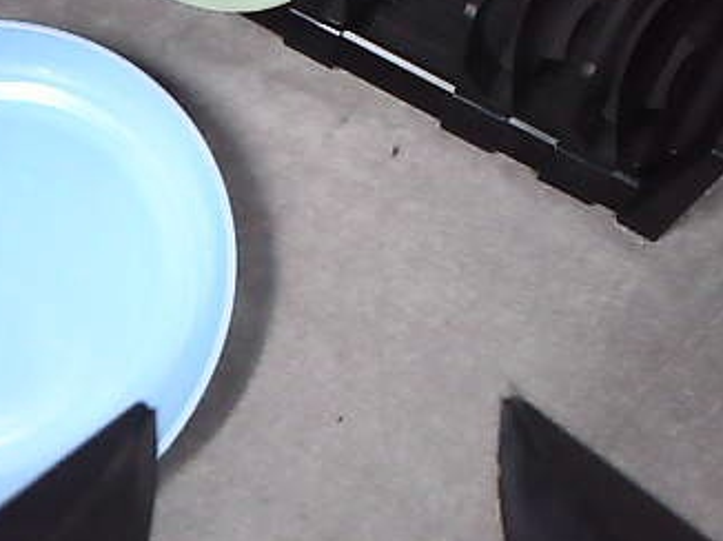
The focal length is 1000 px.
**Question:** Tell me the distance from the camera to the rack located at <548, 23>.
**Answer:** ~39.4 cm.

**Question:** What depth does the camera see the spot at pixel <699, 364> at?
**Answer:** ~37.7 cm.

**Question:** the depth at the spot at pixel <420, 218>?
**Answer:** ~38.8 cm.

